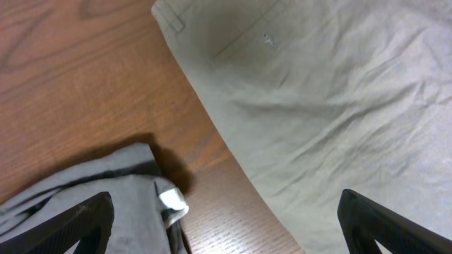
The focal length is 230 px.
the grey garment at x=123, y=173 ahead of fingertips along the gripper's axis (centimeters)	15.6
hand lateral shift for the grey garment at x=123, y=173 (centimeters; use signs: + is right)	-12.4
